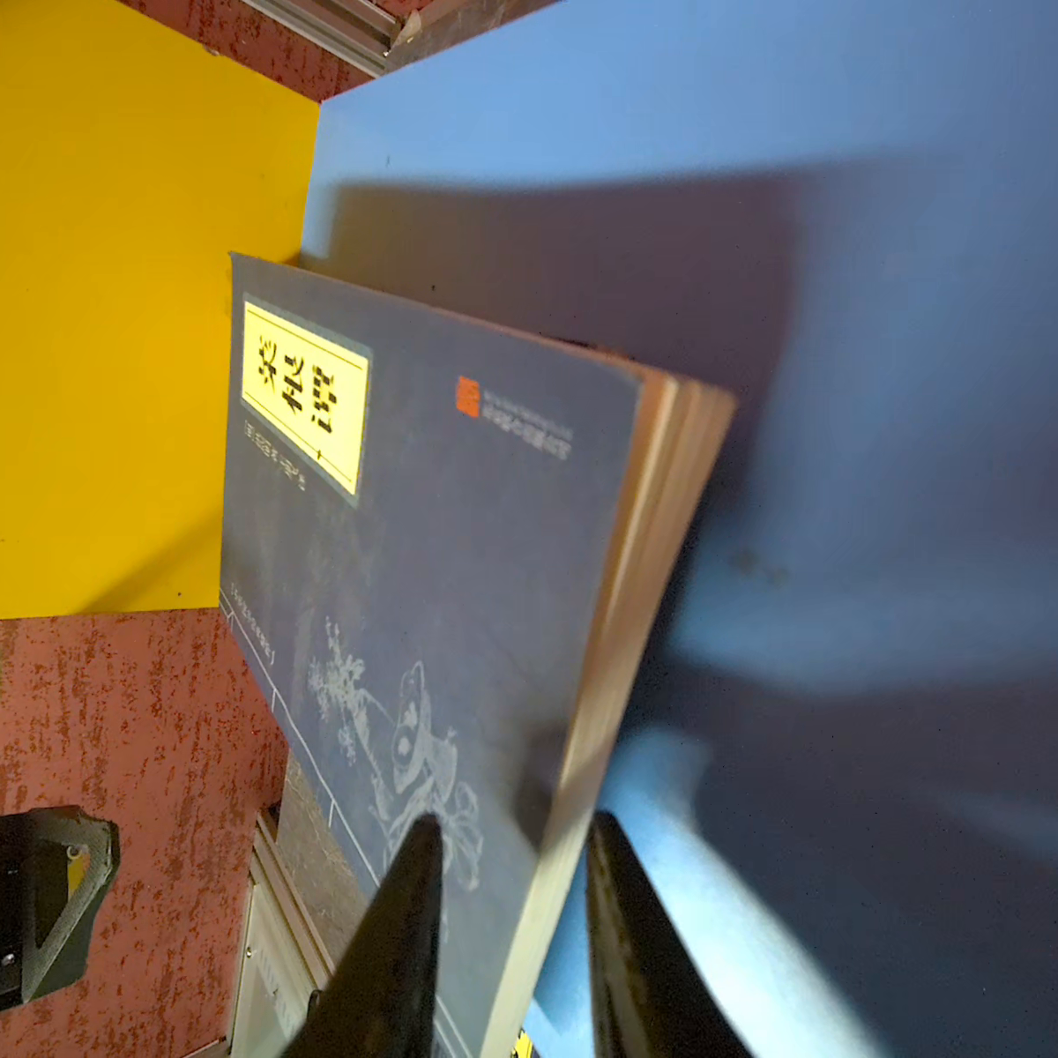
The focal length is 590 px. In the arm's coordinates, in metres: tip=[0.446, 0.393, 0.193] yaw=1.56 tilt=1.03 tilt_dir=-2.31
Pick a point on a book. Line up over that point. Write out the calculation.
Book: pixel (469, 472)
Going straight down, the gripper lands at: (522, 845)
Error right in the image ≈ -0.006 m
Error up in the image ≈ 0.059 m
Image right, in the arm's axes = (cos(yaw), sin(yaw)) = (cos(1.56), sin(1.56)) = (0.011, 1.000)
Image up, in the arm's axes = (-sin(yaw), cos(yaw)) = (-1.000, 0.011)
Move = error right * image right + error up * image up = -0.006 * (0.011, 1.000) + 0.059 * (-1.000, 0.011) = (-0.059, -0.005) m
Target = tip + move = (0.446, 0.393) + (-0.059, -0.005) = (0.387, 0.388) m
Length of the move = sqrt((-0.059)^2 + (-0.005)^2) = 0.059 m
Already lined up (within 0.02 m)? 0.059 >= 0.02, so no
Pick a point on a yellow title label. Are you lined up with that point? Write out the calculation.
Yellow title label: pixel (304, 376)
Going straight down, the gripper lands at: (522, 845)
Error right in the image ≈ -0.082 m
Error up in the image ≈ 0.097 m
Image right, in the arm's axes = (cos(yaw), sin(yaw)) = (cos(1.56), sin(1.56)) = (0.011, 1.000)
Image up, in the arm's axes = (-sin(yaw), cos(yaw)) = (-1.000, 0.011)
Move = error right * image right + error up * image up = -0.082 * (0.011, 1.000) + 0.097 * (-1.000, 0.011) = (-0.098, -0.081) m
Target = tip + move = (0.446, 0.393) + (-0.098, -0.081) = (0.348, 0.312) m
Length of the move = sqrt((-0.098)^2 + (-0.081)^2) = 0.127 m
Lined up (within 0.02 m)? 0.127 >= 0.02, so no
